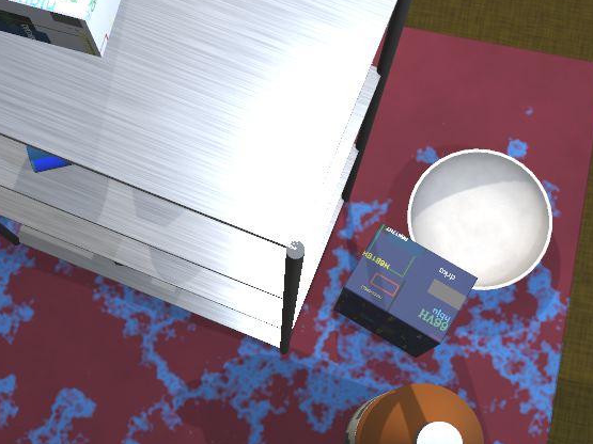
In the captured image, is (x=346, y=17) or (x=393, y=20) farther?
(x=393, y=20)

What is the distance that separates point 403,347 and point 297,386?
0.352 ft

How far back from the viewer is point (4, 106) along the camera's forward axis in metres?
0.489

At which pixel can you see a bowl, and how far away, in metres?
[482,216], 1.043 metres

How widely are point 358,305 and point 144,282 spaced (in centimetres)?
22.5

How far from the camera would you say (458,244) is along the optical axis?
3.401ft

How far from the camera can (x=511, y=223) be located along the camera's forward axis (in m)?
1.041

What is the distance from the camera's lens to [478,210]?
3.425ft

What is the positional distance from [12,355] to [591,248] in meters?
1.054

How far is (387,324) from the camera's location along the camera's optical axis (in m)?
0.929

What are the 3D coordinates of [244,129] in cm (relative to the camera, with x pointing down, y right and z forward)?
(-4.3, -2.4, 48.9)

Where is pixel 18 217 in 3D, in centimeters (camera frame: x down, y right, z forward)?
(-0.4, -22.4, 84.7)

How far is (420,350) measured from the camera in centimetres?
95.8

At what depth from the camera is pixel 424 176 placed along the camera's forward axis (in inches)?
39.77

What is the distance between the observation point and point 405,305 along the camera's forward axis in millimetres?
871

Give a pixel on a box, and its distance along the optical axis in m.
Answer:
(404, 292), 0.873 m

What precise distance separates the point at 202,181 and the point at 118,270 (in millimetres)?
558
